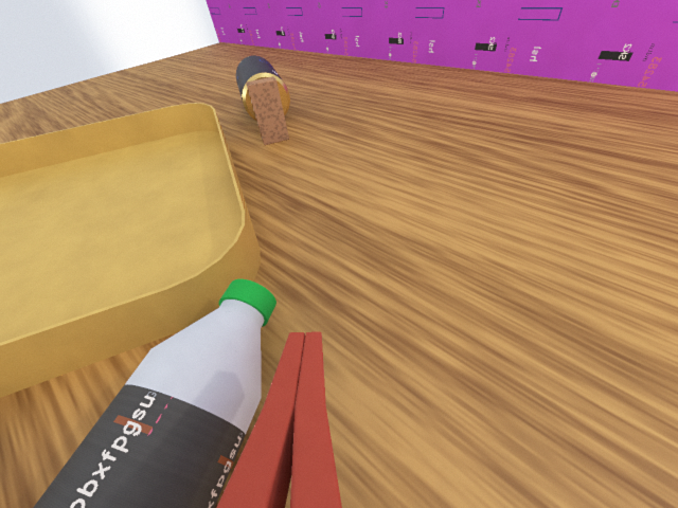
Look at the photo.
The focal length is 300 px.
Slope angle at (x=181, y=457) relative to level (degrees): 45°
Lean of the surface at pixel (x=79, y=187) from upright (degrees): 90°
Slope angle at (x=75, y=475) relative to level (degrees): 14°
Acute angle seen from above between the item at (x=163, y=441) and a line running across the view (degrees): 75°
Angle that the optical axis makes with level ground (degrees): 46°
